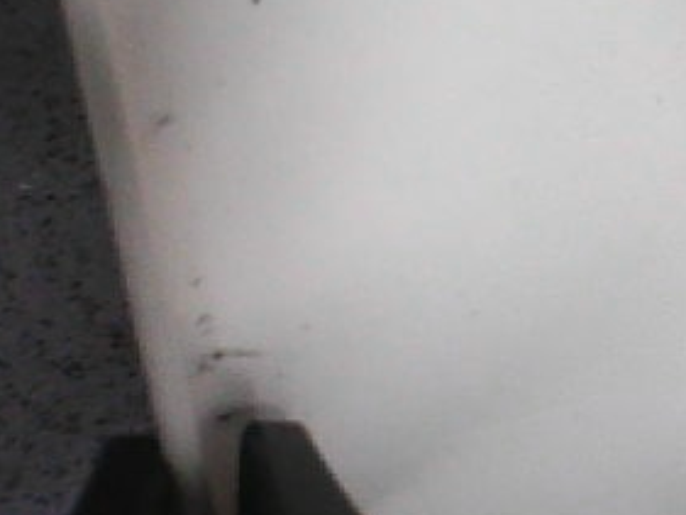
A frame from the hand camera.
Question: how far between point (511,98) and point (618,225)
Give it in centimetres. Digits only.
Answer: 1.9

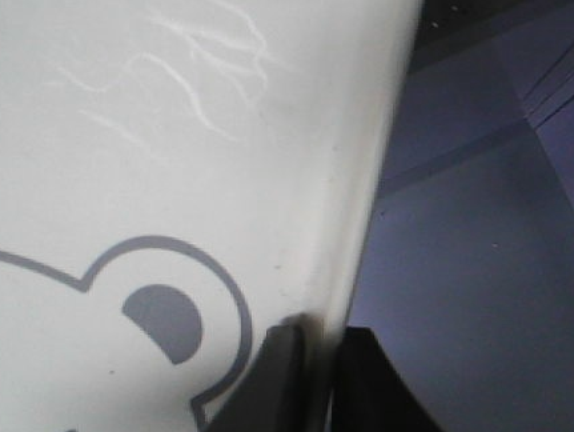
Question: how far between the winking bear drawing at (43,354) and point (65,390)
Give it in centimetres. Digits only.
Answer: 0.9

